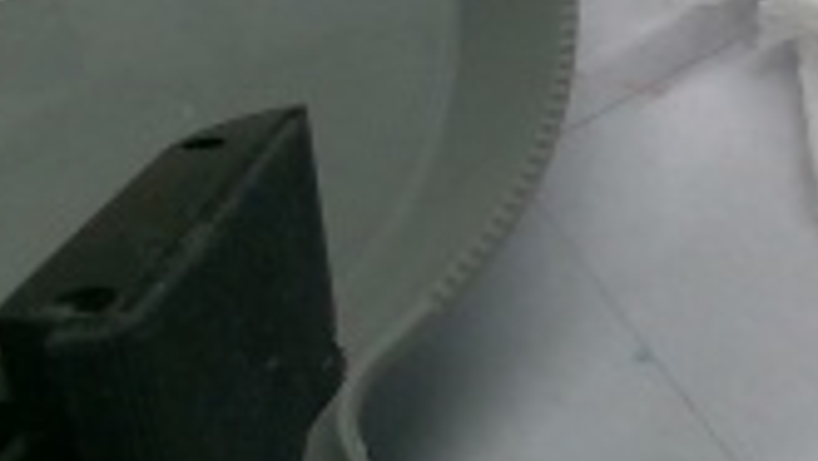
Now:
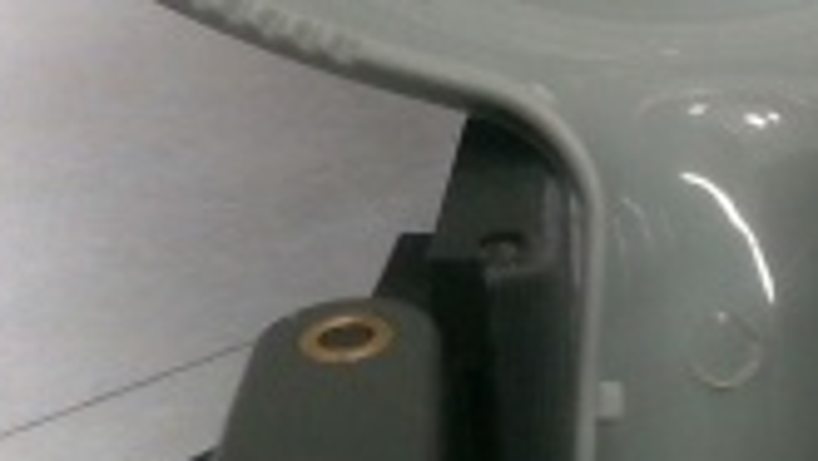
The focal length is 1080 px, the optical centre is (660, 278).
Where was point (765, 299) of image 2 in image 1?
out of view
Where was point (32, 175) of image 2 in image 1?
out of view
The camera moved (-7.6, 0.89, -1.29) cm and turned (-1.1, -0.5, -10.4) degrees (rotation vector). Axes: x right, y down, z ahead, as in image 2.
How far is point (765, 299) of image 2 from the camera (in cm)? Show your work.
Same point in image 1: out of view, so can't triangulate
Depth ≈ 9.2 cm
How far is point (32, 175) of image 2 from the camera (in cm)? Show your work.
Same point in image 1: out of view, so can't triangulate
Depth ≈ 15.8 cm
